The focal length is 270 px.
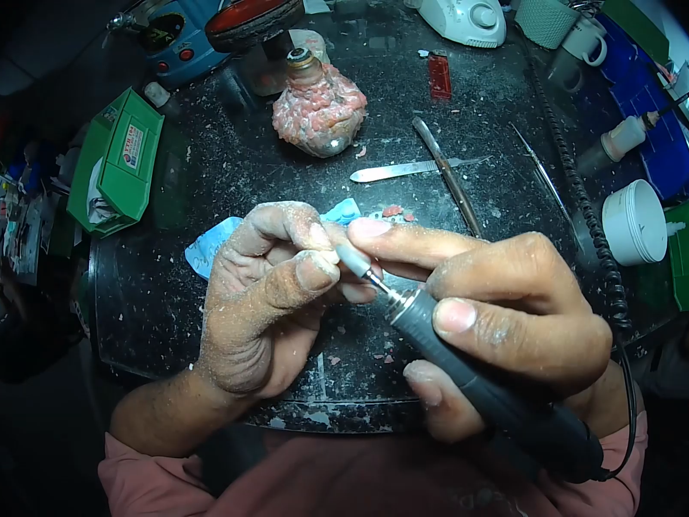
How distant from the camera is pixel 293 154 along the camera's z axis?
0.797 feet

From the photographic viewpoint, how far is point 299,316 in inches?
6.19

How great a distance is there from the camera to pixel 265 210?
0.382ft

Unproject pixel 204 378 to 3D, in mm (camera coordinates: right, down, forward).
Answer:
(-91, 77, 142)

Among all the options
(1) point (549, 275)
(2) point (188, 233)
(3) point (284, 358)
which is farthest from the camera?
(2) point (188, 233)

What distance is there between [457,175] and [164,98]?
0.415 m

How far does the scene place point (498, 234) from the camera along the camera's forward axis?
21.1cm

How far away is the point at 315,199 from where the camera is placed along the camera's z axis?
0.771ft

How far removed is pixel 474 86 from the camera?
0.234 metres

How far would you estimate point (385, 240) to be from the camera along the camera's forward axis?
0.301 ft

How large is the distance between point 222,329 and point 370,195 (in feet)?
0.552

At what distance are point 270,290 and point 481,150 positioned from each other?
236 millimetres

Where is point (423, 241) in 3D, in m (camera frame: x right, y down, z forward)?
(0.028, -0.006, 0.092)

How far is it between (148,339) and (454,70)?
0.483 metres

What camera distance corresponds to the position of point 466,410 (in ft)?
0.244

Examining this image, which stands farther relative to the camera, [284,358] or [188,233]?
[188,233]

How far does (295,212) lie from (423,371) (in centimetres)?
7.7

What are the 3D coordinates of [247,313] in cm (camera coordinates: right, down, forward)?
(-4.3, 2.4, 10.9)

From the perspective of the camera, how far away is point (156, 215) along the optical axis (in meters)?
0.257

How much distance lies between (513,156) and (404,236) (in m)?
0.221

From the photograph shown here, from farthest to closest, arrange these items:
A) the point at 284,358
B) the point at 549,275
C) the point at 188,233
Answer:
the point at 188,233 > the point at 284,358 > the point at 549,275

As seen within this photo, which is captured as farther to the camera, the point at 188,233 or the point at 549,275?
the point at 188,233
